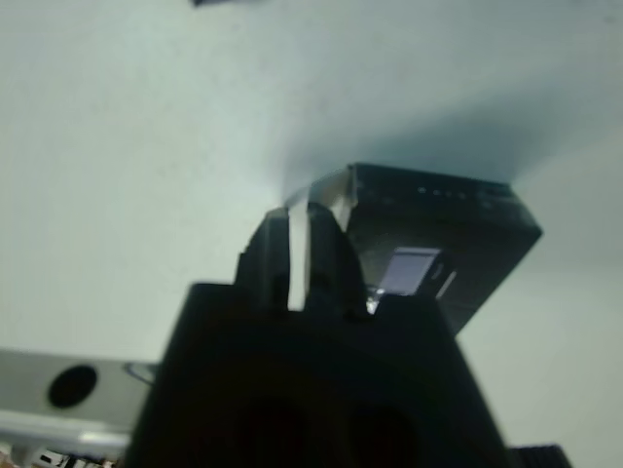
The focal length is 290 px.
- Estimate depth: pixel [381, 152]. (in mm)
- 99mm
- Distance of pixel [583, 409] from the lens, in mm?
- 185mm
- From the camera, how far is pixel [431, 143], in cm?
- 9.4cm
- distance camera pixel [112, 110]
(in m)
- 0.110m
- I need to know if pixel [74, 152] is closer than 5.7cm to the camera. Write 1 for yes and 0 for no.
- 0
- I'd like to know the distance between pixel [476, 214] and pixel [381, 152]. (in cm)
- 3.6cm
